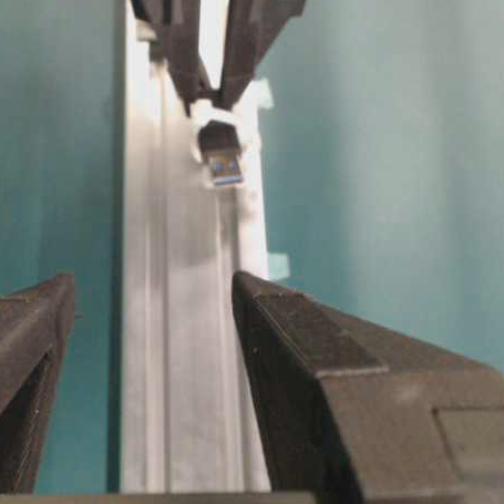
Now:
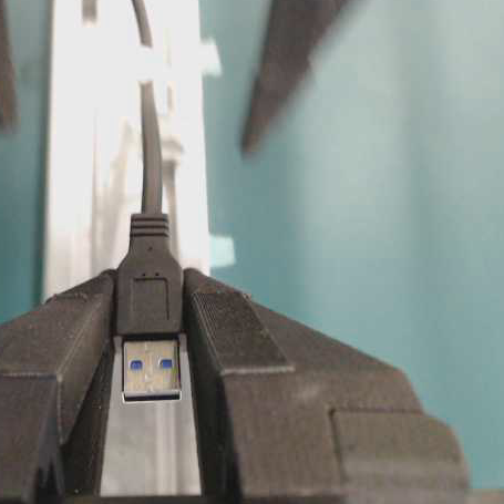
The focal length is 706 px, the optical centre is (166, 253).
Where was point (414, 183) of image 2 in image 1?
[454, 201]
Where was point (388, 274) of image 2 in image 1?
[432, 284]
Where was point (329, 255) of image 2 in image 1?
[377, 268]
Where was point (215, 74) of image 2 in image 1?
[268, 106]
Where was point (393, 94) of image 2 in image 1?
[433, 120]
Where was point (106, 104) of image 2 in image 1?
[172, 138]
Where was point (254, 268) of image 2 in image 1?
[308, 281]
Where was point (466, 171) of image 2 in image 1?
[503, 188]
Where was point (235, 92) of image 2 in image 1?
[287, 123]
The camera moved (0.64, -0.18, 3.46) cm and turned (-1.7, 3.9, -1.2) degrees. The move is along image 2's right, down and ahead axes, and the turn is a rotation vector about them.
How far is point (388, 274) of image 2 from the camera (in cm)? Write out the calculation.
Same point in image 1: (432, 284)
Lens distortion: small
With the camera's turn undone = (432, 284) rotated by (1.7, -3.9, 1.2) degrees = (378, 267)
Parallax in x = 378 - 388 = -10 px
Pixels from centre = 378 - 166 = 212 px
Depth = (focal length * move right - pixels from centre * move ahead) / parallax = (706 * 0.64 - 212 * 3.46) / (-10) = (451.84 - 733.52) / (-10) = -281.68 / (-10) = 28.2 cm
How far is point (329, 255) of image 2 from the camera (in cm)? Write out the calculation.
Same point in image 1: (377, 268)
Lens distortion: small
With the camera's turn undone = (377, 268) rotated by (1.7, -3.9, 1.2) degrees = (325, 251)
Parallax in x = 325 - 329 = -4 px, too small to triangulate
Depth: about 28.3 cm
